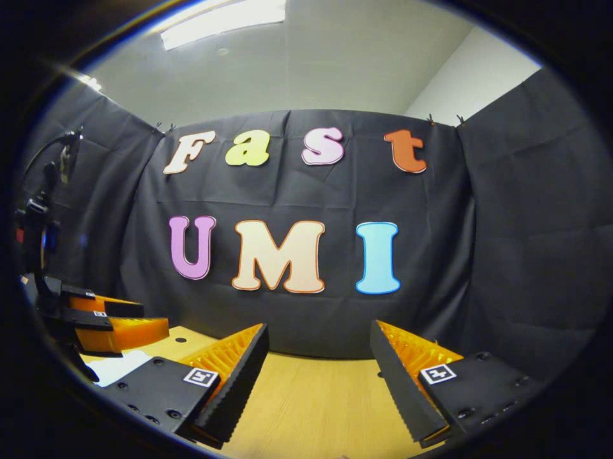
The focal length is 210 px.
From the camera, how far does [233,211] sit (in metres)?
0.80

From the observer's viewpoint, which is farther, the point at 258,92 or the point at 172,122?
the point at 172,122

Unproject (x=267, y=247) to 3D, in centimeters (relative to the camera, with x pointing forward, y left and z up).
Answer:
(76.6, 14.8, -7.8)

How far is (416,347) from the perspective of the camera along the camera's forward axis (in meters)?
0.09

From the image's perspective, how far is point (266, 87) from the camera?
168.3cm

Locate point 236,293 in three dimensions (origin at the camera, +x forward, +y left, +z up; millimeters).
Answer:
(744, 283, -287)

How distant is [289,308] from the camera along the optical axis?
711mm

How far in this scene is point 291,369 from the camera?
59.2 centimetres

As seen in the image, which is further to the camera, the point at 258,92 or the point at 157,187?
the point at 258,92

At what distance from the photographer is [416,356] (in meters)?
0.08

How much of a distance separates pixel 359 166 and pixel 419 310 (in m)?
0.72

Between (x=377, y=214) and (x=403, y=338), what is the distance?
0.70 m

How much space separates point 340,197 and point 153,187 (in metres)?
1.02

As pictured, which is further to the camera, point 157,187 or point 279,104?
point 279,104

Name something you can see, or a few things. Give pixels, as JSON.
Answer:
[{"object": "wooden bench", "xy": [308, 408]}]

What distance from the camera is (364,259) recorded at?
719mm

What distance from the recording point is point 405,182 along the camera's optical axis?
774mm

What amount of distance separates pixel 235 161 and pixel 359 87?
1794mm
